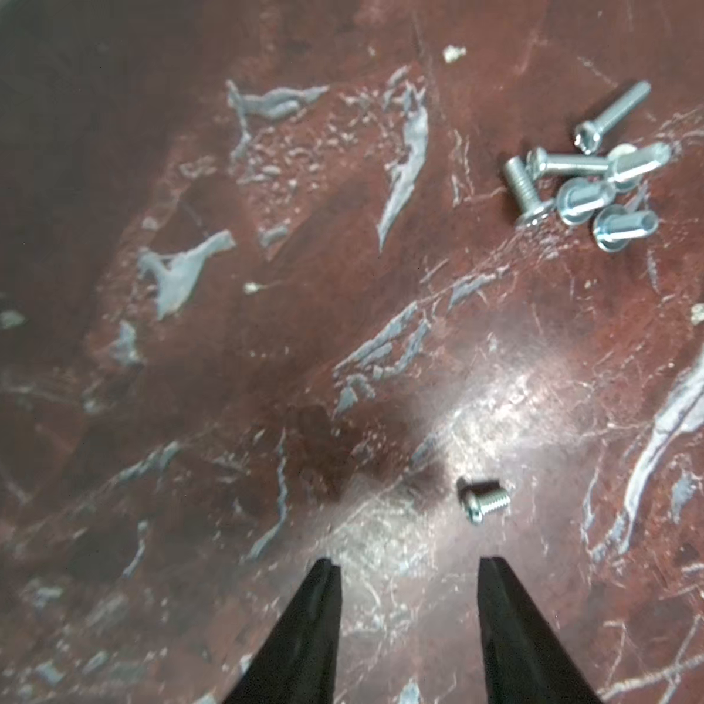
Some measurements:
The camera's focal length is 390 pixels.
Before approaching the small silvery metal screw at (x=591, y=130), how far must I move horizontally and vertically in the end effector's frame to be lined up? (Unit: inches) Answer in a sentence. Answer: The in-plane displacement from the gripper axis to the small silvery metal screw at (x=591, y=130) amounts to 1.9 inches to the right and 3.5 inches up.
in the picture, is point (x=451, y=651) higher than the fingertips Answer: No.
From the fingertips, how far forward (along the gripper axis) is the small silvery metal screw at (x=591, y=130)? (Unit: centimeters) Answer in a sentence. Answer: Projected onto the approach axis, the distance from the fingertips to the small silvery metal screw at (x=591, y=130) comes to 5.2 centimeters.
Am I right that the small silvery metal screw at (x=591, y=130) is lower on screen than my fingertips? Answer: No.
